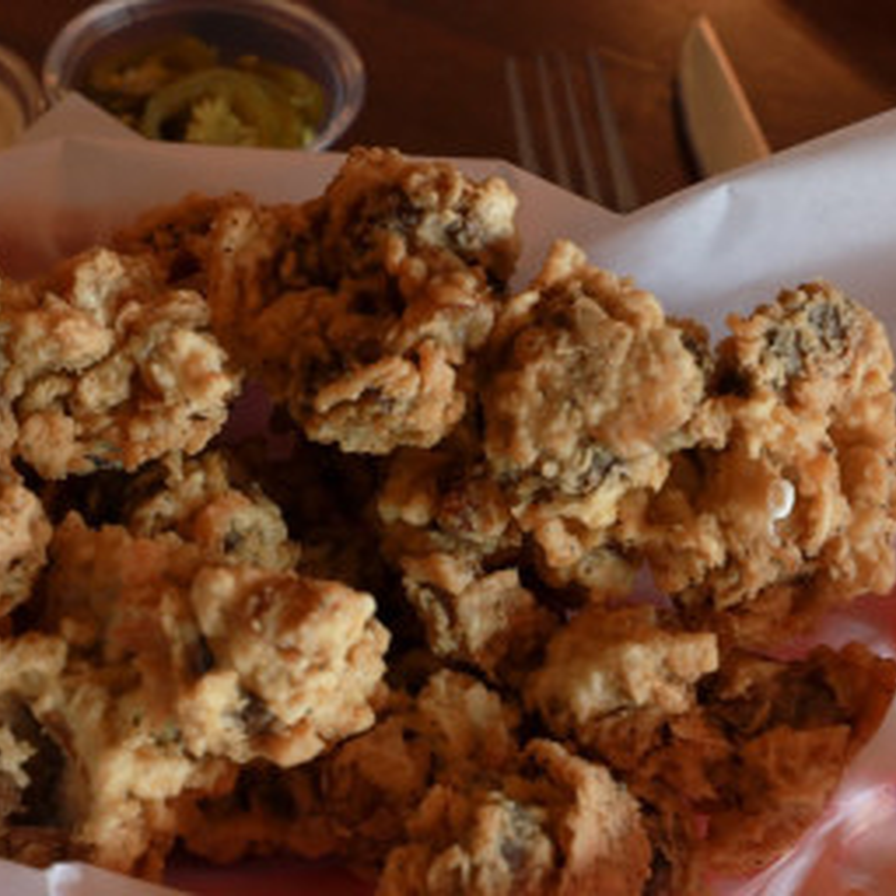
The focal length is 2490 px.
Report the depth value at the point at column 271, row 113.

roughly 0.540 metres

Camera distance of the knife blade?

roughly 0.552 metres

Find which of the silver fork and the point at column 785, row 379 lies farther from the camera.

the silver fork

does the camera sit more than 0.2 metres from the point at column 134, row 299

yes

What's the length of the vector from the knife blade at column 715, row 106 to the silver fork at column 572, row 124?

roughly 0.032 metres

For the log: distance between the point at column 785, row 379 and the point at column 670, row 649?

roughly 0.045 metres

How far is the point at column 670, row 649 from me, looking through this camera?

roughly 0.387 metres

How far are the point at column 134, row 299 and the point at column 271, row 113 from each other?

roughly 0.156 metres

